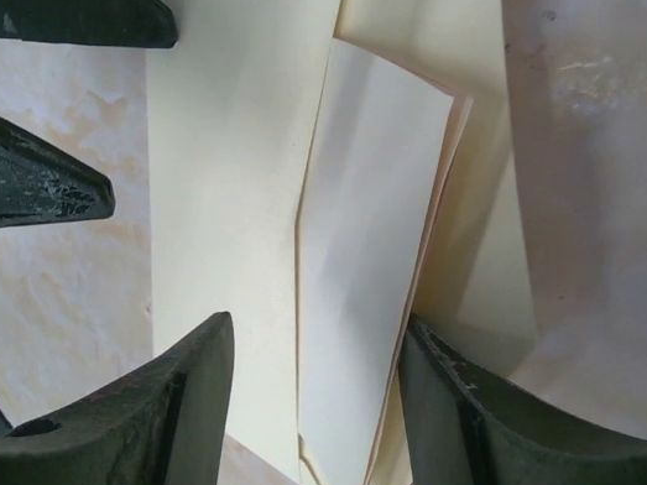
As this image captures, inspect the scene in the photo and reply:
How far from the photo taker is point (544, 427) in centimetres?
7.2

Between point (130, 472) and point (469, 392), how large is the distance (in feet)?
0.173

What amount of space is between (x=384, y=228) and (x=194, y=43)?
0.098 metres

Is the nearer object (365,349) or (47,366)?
(365,349)

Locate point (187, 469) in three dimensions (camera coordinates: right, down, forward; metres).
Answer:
(-0.024, 0.040, 0.093)

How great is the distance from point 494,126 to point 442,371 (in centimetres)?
6.5

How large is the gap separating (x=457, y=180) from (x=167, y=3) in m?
0.126

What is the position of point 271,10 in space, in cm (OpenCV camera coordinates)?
(-1.6, -7.2, 16.6)

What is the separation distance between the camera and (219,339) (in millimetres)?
122

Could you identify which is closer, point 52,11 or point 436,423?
point 436,423

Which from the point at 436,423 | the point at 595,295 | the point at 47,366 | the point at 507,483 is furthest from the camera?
the point at 47,366

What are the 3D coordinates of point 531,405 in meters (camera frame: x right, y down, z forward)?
(0.033, 0.026, 0.084)

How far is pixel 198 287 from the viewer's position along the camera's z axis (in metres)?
0.225

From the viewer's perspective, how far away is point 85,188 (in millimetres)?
129

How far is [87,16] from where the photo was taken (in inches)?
7.27

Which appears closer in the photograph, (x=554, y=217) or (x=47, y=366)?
(x=554, y=217)

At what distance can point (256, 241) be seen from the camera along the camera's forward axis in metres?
0.195

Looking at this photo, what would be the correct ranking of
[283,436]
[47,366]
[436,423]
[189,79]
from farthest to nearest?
[47,366]
[283,436]
[189,79]
[436,423]

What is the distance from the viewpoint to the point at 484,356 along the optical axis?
150 millimetres

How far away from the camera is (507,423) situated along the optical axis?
0.074 meters

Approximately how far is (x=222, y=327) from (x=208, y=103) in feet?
0.316

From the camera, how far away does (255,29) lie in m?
0.172
